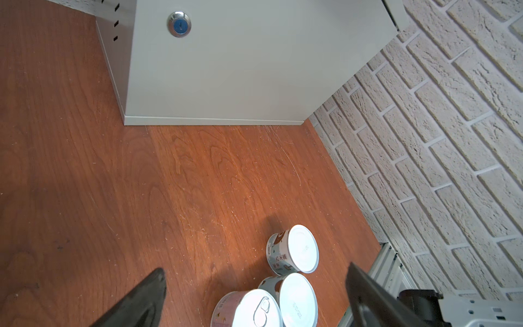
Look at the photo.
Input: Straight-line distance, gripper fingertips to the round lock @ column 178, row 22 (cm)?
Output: I'd put it at 25.1 cm.
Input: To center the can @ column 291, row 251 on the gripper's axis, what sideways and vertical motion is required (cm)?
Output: It's 6.0 cm right and 16.1 cm down in the gripper's frame.
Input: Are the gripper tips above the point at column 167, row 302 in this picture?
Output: Yes.
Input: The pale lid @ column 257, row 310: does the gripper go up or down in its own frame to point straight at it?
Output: Move the gripper down.
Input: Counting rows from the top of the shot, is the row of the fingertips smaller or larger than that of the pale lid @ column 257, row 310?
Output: The row number is smaller for the fingertips.
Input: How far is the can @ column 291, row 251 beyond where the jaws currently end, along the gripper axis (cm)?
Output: Estimated 15.4 cm.
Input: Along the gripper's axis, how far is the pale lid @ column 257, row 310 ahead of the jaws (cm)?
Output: Close to 7.3 cm.
